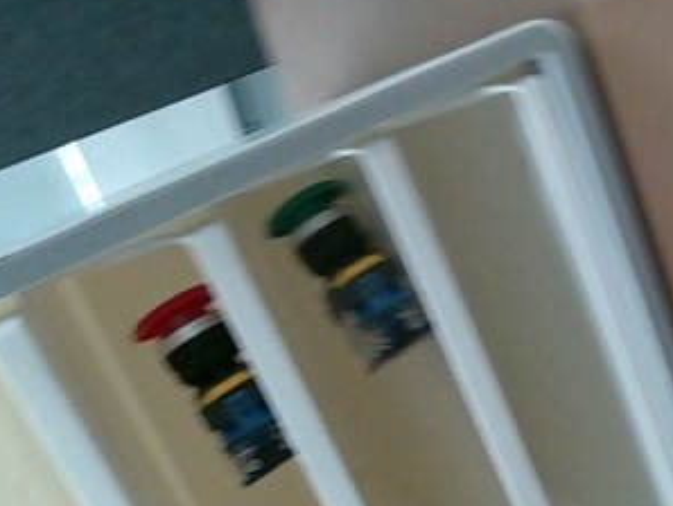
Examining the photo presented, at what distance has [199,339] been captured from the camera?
0.343 meters

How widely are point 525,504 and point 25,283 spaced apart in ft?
0.666

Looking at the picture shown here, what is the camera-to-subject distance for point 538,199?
362mm

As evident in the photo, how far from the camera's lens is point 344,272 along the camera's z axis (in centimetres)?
35.6

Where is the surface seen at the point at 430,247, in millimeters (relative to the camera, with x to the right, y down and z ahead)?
(35, -2, 320)

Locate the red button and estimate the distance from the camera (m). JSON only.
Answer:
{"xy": [204, 369], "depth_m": 0.342}

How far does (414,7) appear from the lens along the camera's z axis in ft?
1.492

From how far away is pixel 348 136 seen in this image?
0.297 metres

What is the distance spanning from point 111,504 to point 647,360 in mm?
212

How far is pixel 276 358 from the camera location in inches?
11.89

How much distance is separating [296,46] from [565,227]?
36.8 centimetres

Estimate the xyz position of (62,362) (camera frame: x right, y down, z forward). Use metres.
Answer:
(-0.087, 0.035, 0.295)

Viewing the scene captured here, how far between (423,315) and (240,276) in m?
0.090

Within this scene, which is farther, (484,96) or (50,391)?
(484,96)

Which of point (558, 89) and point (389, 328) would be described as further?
point (389, 328)

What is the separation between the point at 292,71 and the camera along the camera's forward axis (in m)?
0.709

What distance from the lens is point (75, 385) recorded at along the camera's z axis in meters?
0.302

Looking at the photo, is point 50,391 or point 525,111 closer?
point 50,391
